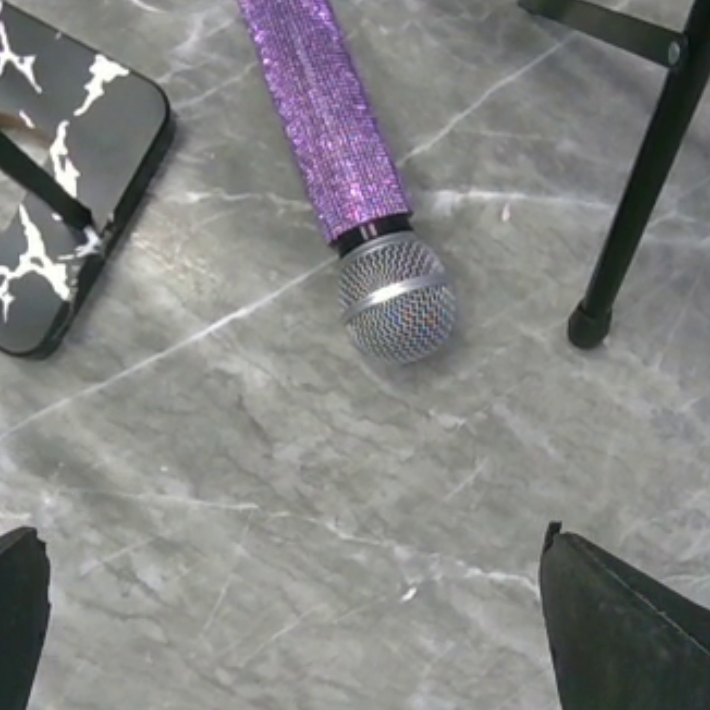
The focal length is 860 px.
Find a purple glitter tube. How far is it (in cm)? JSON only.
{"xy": [353, 181], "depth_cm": 36.7}
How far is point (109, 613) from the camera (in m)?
0.402
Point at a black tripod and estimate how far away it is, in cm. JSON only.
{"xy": [687, 55], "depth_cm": 26.3}
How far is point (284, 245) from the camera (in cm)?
40.6
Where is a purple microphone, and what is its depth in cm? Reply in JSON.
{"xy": [397, 286], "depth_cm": 35.8}
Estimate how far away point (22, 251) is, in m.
0.384
